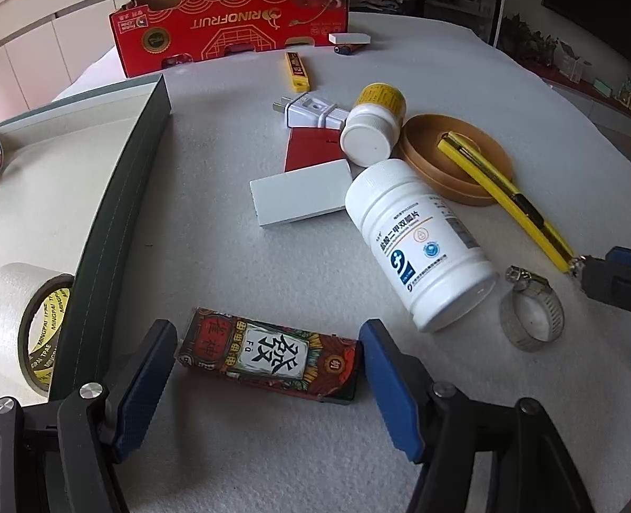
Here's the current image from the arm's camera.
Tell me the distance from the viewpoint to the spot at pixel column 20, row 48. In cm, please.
67.2 cm

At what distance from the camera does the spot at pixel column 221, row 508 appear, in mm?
82 mm

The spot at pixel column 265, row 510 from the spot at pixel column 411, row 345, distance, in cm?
8.4 cm

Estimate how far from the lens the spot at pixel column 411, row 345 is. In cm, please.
12.6 cm

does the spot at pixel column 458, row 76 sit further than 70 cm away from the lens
No

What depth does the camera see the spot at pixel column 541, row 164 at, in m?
0.222 m

